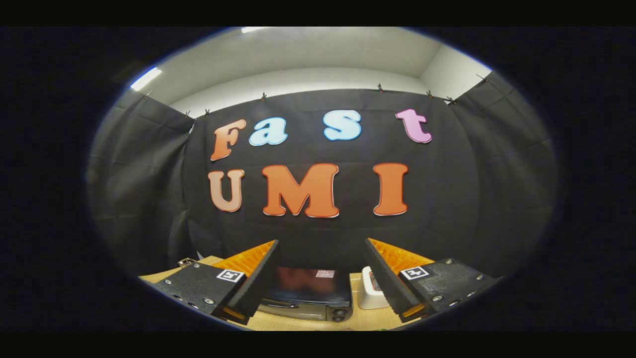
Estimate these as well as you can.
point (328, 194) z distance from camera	841mm
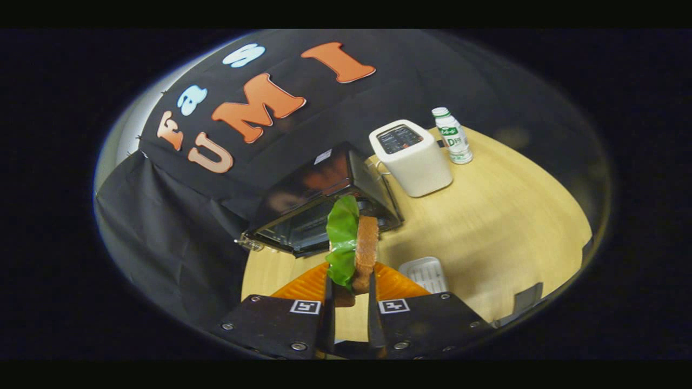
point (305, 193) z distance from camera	346mm
